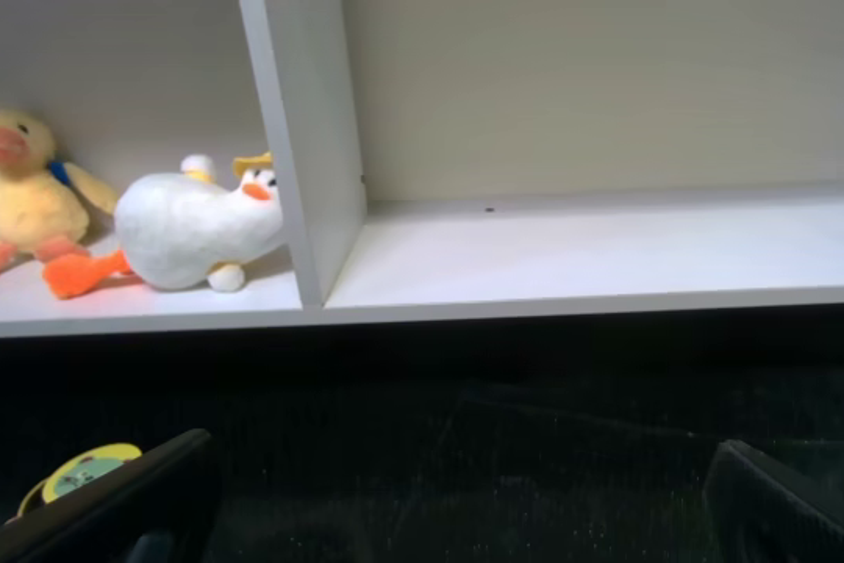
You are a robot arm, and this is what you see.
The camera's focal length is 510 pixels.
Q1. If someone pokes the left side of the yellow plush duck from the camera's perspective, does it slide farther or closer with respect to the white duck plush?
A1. closer

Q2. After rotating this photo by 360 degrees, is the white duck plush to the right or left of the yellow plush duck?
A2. right

